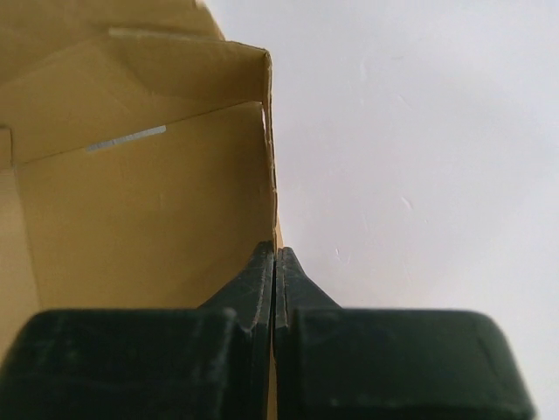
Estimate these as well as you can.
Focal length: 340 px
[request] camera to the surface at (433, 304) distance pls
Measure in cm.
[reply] ~49 centimeters
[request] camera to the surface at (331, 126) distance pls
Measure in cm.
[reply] ~43 centimeters
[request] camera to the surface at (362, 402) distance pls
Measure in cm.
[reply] ~3 centimeters
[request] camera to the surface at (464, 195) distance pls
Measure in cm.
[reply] ~40 centimeters
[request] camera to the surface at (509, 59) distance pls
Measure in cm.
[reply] ~32 centimeters
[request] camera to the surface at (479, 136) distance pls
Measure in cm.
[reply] ~36 centimeters
